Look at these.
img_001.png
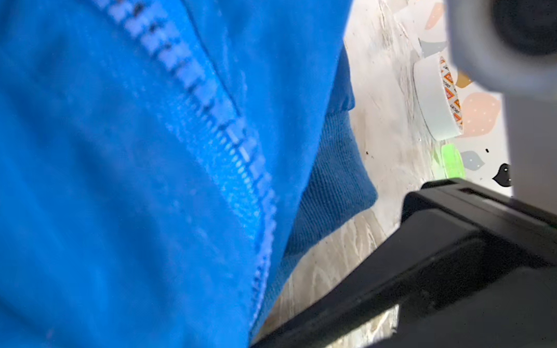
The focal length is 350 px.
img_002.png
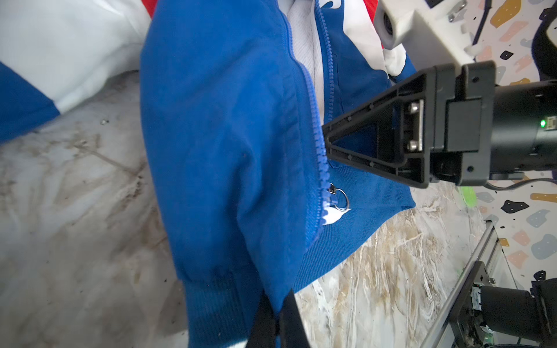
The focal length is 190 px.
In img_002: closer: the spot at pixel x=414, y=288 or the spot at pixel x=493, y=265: The spot at pixel x=414, y=288
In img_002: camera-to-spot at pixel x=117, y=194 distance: 11.6 cm
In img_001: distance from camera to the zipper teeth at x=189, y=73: 6.0 cm
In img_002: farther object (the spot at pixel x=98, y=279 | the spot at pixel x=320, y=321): The spot at pixel x=320, y=321
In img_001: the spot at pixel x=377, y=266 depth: 11.0 cm
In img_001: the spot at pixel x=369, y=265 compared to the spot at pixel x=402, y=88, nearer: The spot at pixel x=369, y=265
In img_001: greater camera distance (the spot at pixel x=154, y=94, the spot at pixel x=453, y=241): The spot at pixel x=453, y=241
